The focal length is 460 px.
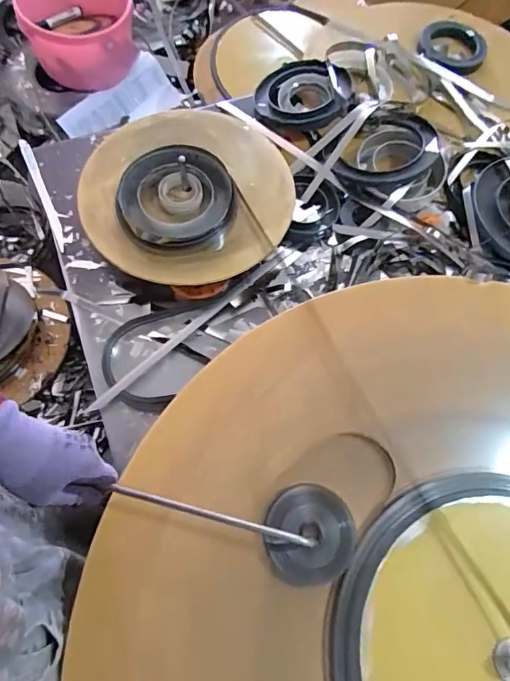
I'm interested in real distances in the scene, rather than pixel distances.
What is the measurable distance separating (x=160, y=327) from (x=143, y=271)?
77 mm

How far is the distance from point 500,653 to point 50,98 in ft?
3.778

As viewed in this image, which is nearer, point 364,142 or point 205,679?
point 205,679

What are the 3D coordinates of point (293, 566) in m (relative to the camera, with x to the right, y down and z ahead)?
(0.038, 0.225, 0.453)

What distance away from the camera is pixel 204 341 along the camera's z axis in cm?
61.0

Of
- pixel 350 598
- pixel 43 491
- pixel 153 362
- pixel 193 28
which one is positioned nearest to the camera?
pixel 43 491

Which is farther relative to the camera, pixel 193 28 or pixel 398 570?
pixel 193 28

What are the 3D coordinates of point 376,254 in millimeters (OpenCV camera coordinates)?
(175, -123, 665)

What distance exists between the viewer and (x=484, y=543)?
1.522ft

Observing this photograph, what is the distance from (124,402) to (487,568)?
1.453ft

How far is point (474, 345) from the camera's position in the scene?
1.797 feet

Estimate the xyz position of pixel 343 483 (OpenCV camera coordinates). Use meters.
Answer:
(0.095, 0.154, 0.489)

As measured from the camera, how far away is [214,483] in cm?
48.3

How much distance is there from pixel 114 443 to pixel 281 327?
0.246 m

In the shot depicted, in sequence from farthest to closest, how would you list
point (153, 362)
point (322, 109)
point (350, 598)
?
point (322, 109)
point (153, 362)
point (350, 598)

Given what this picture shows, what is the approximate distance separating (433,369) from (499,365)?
0.273 ft

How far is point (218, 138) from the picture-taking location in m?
0.678

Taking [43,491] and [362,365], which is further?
[362,365]

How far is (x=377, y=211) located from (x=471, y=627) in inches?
20.62

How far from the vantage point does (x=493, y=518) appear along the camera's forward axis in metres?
0.468

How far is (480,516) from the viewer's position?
0.470 m

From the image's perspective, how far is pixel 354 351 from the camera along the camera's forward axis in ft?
1.743

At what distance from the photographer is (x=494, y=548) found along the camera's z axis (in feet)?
1.517
